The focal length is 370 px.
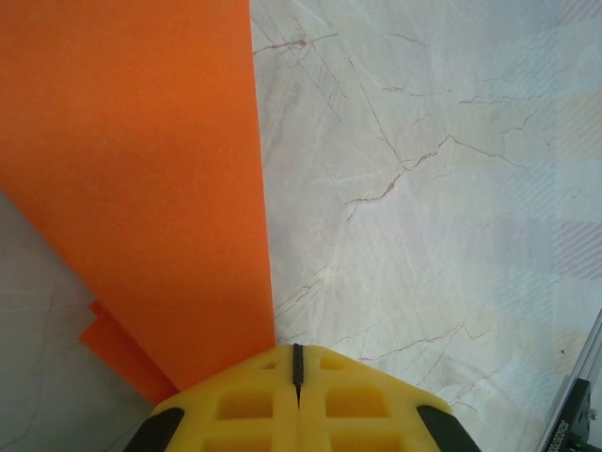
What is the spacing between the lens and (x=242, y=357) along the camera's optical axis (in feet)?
0.267

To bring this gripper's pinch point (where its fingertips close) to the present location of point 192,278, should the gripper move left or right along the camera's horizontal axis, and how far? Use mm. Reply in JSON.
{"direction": "left", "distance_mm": 21}

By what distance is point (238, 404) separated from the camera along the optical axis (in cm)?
7.2

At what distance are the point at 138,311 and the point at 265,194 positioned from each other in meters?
0.038

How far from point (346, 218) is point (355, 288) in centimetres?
2.2

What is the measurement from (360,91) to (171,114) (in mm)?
63

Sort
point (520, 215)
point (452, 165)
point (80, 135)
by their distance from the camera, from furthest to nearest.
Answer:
point (520, 215) > point (452, 165) > point (80, 135)

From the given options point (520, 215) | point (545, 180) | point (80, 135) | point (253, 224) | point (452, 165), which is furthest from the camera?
point (545, 180)

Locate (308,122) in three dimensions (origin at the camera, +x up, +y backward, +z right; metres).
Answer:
(0.027, -0.095, 0.003)

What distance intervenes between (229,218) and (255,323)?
0.081ft

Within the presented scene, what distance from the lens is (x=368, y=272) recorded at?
118 millimetres

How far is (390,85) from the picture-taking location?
11.8 centimetres

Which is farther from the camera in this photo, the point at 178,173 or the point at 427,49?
the point at 427,49

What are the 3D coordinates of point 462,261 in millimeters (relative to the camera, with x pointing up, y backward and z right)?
(-15, -165, 75)

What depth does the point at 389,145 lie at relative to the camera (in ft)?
0.395

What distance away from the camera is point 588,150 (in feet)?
1.069

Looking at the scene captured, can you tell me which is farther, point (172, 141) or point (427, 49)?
point (427, 49)

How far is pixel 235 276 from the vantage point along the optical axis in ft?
0.256

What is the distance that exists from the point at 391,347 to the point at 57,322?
0.344 ft

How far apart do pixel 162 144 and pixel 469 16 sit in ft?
0.491

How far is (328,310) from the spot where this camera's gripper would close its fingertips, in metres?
0.020

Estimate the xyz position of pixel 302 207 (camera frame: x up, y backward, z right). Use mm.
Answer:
(5, -96, 2)

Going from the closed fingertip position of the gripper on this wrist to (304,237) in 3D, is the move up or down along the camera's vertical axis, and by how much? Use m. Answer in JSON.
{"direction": "up", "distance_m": 0.032}

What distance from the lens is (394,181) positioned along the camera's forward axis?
124mm

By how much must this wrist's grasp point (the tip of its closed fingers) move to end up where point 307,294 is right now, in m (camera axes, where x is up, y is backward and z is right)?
(0.017, -0.007, 0.002)

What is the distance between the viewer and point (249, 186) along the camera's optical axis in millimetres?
79
